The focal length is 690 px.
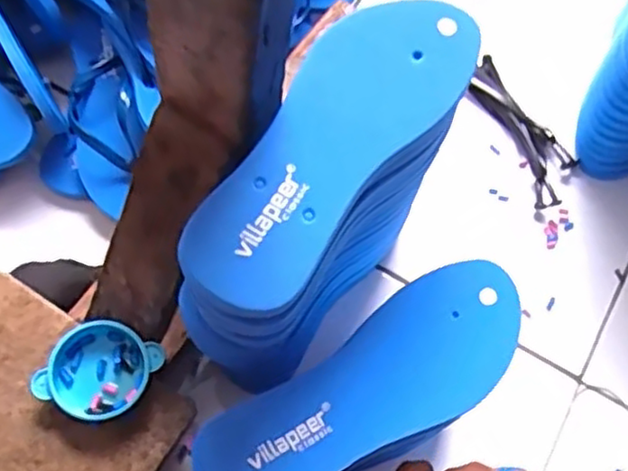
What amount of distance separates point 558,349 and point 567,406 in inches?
2.07

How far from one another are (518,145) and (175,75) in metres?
0.436

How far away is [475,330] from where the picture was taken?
486mm

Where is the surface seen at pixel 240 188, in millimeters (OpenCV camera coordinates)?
(-41, -27, 389)

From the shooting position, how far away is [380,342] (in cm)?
47.7

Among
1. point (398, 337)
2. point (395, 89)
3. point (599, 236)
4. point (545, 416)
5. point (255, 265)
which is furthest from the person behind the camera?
point (599, 236)

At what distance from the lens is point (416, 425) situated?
0.456 m

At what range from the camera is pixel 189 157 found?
1.436 feet

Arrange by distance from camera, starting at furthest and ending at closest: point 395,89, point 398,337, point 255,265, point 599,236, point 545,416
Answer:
point 599,236
point 545,416
point 398,337
point 395,89
point 255,265

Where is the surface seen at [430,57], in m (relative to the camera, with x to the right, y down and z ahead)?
(0.074, -0.112, 0.431)

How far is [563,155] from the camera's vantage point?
72.2 cm

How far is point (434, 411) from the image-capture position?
1.513 ft

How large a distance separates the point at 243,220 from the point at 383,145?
0.094 metres

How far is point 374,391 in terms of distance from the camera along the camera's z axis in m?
0.465

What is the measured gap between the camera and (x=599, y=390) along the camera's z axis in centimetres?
63.9

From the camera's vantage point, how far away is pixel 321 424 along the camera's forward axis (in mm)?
455

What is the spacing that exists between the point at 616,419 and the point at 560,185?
236 millimetres

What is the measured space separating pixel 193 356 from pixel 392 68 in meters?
0.345

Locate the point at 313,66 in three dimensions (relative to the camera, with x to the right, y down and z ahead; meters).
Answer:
(0.000, -0.104, 0.421)

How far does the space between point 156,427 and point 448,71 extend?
13.11 inches

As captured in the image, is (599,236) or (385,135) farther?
(599,236)

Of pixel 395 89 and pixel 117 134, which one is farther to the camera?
pixel 117 134

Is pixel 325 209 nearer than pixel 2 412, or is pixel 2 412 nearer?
pixel 325 209
